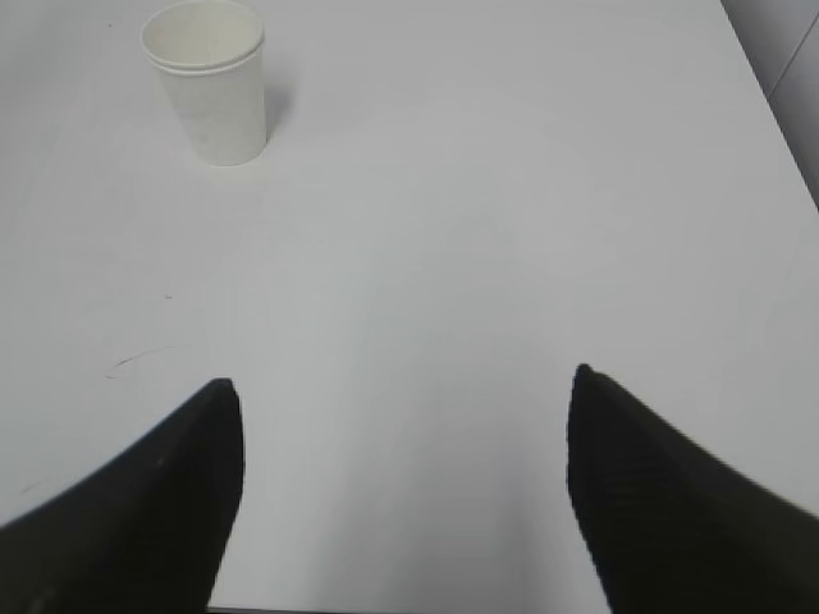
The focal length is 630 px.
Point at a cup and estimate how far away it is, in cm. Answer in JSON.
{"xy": [202, 44], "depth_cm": 44.0}
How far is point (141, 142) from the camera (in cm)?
45.7
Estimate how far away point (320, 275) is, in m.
0.397
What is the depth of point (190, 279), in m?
0.390
